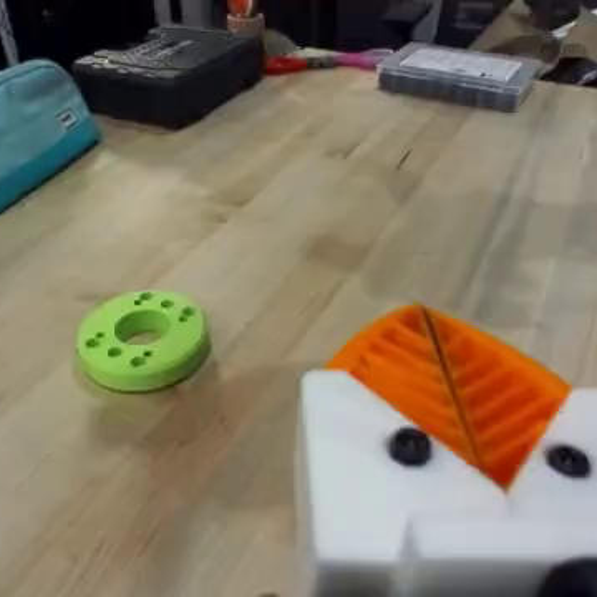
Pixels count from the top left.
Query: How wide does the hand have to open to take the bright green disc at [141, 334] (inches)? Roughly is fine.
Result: 3 inches.
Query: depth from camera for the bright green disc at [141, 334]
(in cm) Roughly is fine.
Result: 44 centimeters.
